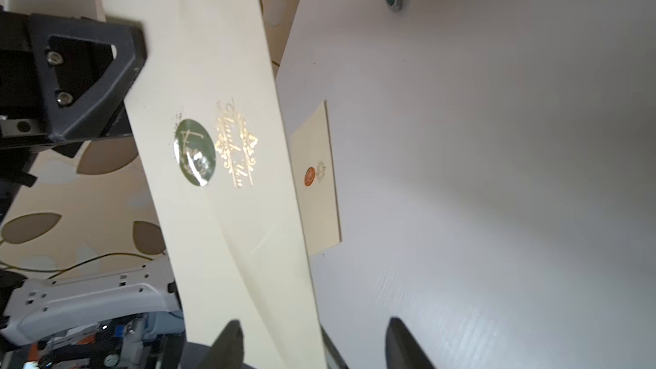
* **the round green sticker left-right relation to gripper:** Left
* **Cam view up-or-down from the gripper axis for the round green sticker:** Up
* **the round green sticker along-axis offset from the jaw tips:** 2.8 inches
